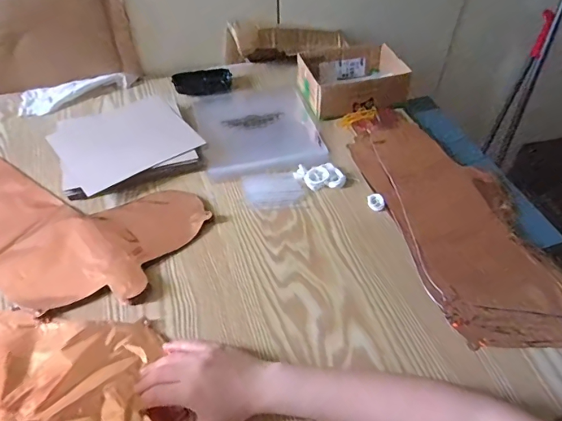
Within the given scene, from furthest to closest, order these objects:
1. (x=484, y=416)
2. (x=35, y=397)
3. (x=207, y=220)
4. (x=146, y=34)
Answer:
1. (x=146, y=34)
2. (x=207, y=220)
3. (x=35, y=397)
4. (x=484, y=416)

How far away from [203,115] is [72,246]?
320 mm

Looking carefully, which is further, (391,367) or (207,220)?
(207,220)

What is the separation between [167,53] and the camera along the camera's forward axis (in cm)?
87.8

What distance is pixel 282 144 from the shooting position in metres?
0.71

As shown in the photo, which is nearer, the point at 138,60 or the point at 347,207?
the point at 347,207

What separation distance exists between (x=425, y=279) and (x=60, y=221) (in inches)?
19.88

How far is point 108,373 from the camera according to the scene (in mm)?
460

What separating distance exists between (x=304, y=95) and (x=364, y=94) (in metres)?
0.12

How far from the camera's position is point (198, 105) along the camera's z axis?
30.64 inches

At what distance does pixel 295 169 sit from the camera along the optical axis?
0.66 metres

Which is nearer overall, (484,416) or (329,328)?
(484,416)

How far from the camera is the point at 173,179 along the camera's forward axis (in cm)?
66.4

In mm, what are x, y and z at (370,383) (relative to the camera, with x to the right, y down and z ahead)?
(87, 169, 403)

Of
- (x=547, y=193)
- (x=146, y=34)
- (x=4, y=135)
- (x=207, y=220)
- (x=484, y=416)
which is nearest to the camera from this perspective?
(x=484, y=416)

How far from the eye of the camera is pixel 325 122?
2.469ft

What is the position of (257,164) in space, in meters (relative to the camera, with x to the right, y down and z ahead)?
(-0.038, -0.075, 0.689)

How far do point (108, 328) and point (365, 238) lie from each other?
13.58 inches

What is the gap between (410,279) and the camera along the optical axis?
542mm

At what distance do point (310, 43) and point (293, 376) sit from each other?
2.265 ft

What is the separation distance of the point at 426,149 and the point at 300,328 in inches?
15.30

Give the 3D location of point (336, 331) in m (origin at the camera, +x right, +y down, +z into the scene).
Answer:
(0.067, 0.145, 0.496)

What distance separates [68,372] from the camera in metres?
0.46
